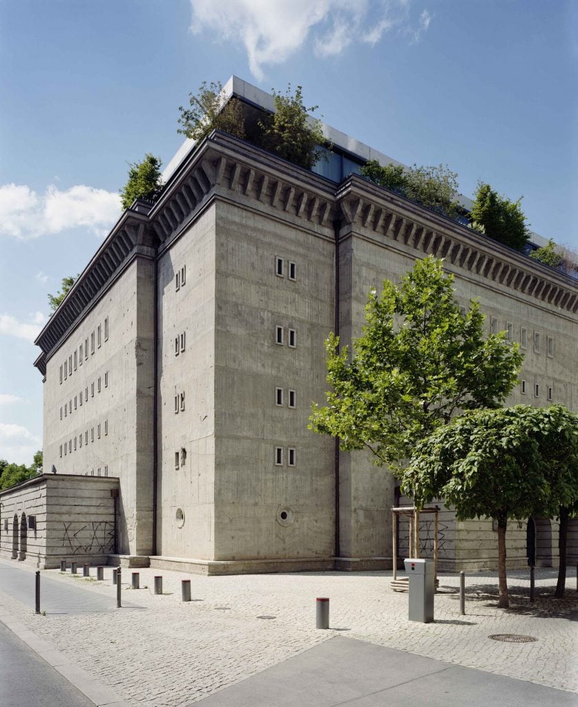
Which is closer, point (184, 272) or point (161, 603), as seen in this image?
point (161, 603)

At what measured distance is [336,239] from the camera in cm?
3725

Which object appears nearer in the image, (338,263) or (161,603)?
(161,603)

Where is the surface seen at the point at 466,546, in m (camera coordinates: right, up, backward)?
(8.02, -8.72, -29.81)

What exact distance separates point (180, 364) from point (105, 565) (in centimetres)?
1313

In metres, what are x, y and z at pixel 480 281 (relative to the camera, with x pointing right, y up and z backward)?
(12.82, 4.82, -44.06)

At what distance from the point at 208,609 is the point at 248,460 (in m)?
13.9

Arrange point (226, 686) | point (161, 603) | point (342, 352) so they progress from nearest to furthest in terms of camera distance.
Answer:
point (226, 686) → point (161, 603) → point (342, 352)

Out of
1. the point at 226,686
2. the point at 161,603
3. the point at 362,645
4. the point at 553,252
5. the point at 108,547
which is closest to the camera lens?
the point at 226,686

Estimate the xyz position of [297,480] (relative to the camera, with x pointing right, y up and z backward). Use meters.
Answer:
(0.45, -6.41, -33.38)

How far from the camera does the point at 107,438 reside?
144 ft

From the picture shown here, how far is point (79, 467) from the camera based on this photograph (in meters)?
50.8

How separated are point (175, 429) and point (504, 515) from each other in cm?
2155

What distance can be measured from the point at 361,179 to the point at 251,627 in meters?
27.1

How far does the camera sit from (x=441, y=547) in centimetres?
3023

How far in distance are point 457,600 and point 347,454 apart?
15142 mm

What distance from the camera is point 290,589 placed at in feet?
76.3

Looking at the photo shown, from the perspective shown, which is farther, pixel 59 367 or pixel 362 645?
pixel 59 367

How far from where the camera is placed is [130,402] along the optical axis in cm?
3938

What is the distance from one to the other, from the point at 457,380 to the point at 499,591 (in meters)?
7.16

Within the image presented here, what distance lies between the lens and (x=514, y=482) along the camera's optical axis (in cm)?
1627

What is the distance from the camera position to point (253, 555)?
31.0 metres

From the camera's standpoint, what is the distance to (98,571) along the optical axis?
1059 inches
